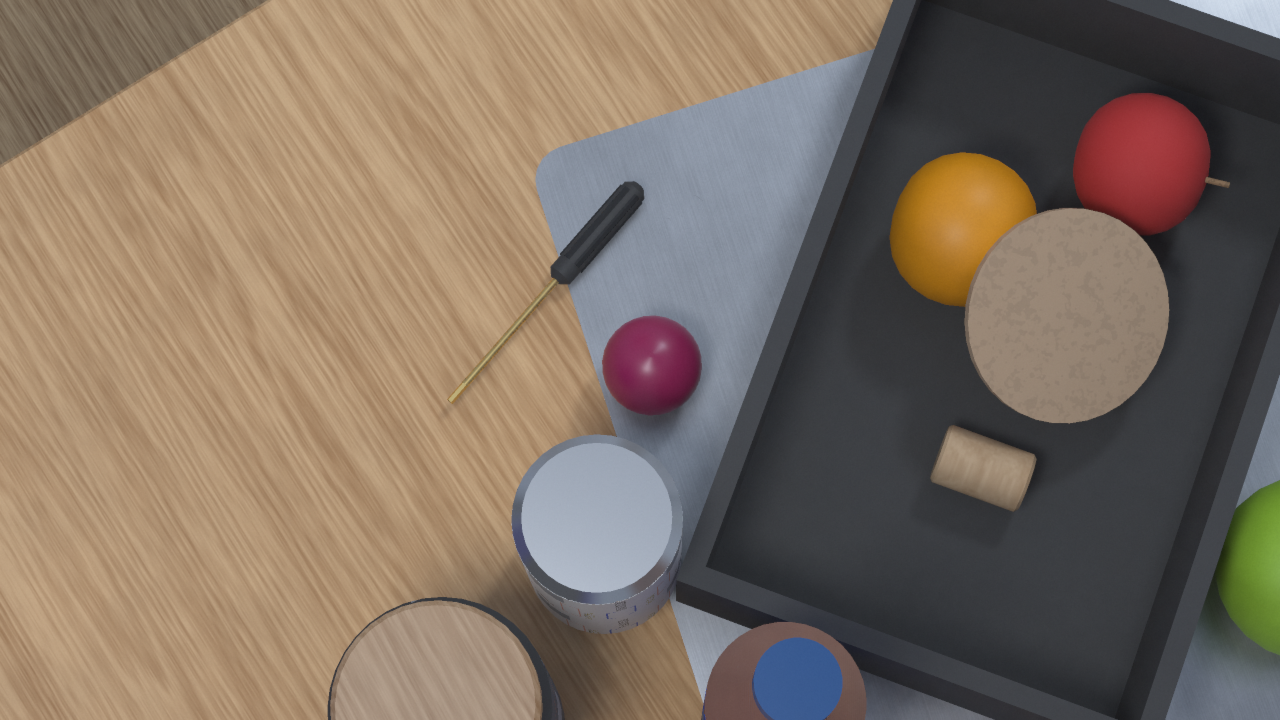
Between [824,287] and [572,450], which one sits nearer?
[572,450]

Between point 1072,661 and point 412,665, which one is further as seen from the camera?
point 1072,661

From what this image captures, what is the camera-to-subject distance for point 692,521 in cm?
112.0

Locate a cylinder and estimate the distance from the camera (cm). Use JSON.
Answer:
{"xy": [983, 468], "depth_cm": 109.4}

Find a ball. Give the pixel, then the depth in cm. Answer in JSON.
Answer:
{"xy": [652, 365], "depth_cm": 109.1}

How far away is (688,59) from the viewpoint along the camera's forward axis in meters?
1.163

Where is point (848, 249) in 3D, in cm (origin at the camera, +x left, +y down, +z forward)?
(-9.1, -4.8, 114.0)

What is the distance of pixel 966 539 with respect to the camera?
3.655 ft

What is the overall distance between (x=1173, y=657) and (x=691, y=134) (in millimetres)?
314

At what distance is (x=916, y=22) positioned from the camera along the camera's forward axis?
1161 millimetres

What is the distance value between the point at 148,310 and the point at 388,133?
131mm

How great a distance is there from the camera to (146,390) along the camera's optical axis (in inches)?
44.67

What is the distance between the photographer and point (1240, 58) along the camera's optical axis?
1094mm

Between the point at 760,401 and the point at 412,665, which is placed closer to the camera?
the point at 412,665

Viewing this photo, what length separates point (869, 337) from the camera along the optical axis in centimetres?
113.2

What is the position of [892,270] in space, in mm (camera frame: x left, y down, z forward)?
(-111, -39, 1138)

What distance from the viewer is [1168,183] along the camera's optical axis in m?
1.088

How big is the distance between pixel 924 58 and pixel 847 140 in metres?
0.101

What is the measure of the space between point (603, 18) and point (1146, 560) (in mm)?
338
